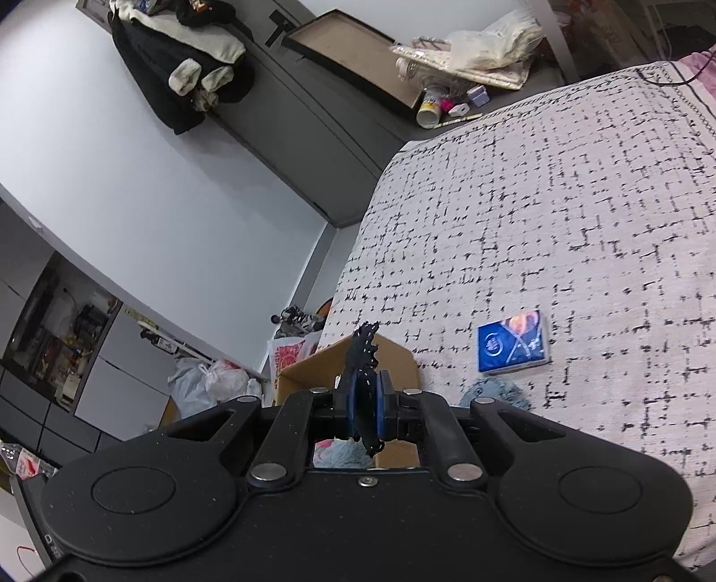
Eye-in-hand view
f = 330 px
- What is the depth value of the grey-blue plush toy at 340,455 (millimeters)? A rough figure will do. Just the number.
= 310
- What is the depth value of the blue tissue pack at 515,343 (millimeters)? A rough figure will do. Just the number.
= 292
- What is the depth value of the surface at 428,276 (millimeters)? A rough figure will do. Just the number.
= 459
